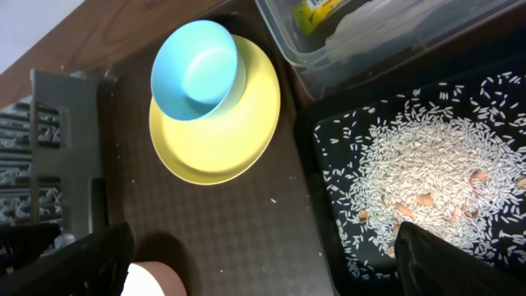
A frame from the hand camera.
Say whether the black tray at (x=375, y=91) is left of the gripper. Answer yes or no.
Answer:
no
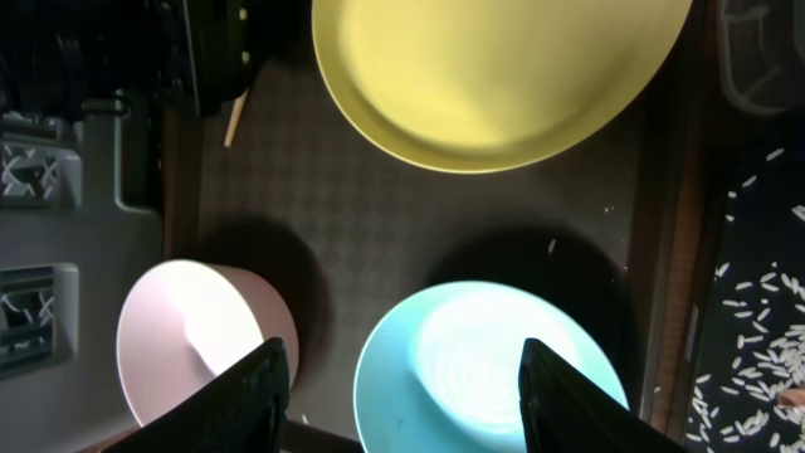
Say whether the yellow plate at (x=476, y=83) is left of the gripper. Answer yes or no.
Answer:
no
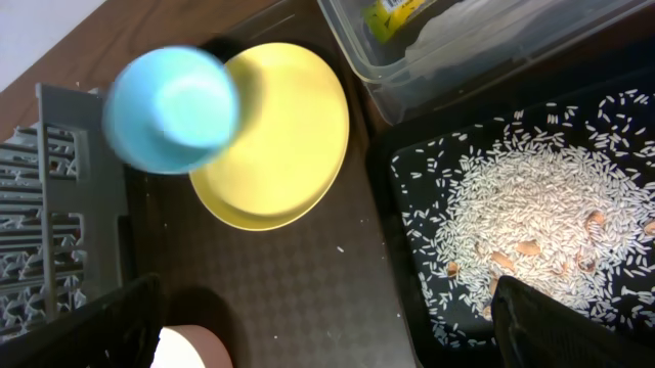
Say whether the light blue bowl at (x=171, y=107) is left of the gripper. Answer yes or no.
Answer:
yes
